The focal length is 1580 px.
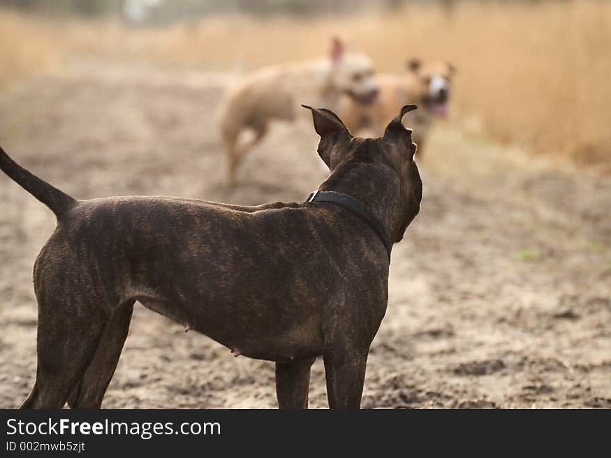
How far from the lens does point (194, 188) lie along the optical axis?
1873 cm

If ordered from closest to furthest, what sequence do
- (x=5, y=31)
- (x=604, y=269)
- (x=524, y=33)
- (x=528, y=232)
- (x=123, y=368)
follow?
1. (x=123, y=368)
2. (x=604, y=269)
3. (x=528, y=232)
4. (x=524, y=33)
5. (x=5, y=31)

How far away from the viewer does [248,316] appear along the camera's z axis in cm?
569

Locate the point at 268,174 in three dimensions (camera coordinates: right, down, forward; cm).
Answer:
(-48, -71, 2039)

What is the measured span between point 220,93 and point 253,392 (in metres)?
31.4

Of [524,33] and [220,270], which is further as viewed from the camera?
[524,33]

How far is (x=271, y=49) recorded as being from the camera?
172ft

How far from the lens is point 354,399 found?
19.0 feet

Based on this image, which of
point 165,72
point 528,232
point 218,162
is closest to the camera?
point 528,232

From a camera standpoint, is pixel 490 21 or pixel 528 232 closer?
pixel 528 232

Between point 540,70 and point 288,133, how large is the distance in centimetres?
562

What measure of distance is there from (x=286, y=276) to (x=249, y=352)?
0.34 m

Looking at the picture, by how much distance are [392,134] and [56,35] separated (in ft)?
245

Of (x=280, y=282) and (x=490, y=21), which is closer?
(x=280, y=282)

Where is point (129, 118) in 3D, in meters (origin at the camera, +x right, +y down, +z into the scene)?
(-3.35, -2.10, 30.06)

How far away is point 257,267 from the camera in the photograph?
5688 millimetres

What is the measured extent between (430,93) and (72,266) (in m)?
14.2

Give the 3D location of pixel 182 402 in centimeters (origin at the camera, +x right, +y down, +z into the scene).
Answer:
(-66, 93, 848)

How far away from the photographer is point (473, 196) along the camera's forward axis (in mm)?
18703

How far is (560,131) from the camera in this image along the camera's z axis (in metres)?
22.8

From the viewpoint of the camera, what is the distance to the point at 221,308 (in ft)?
18.6

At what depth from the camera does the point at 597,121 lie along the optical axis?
21.0 metres

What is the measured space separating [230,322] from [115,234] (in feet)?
1.77
